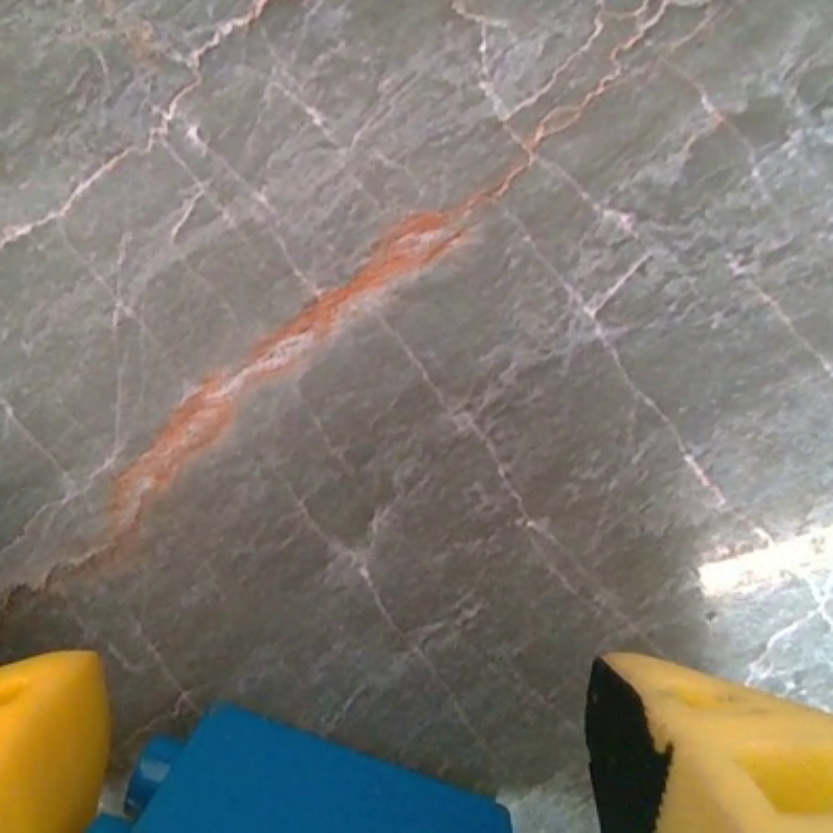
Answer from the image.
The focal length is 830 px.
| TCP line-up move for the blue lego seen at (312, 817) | left by 0.4cm, then down by 0.4cm |
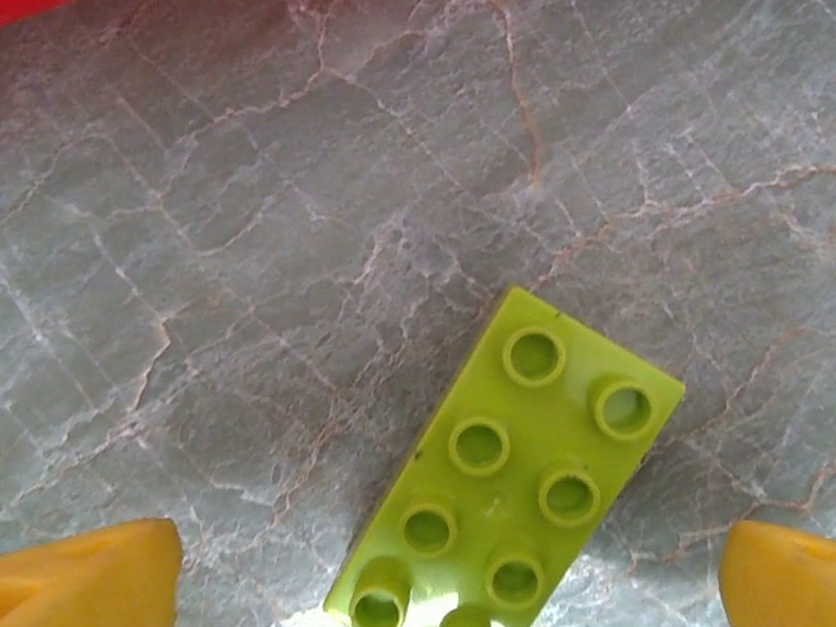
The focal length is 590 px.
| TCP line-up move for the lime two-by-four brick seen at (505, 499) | right by 0.9cm, then up by 0.5cm |
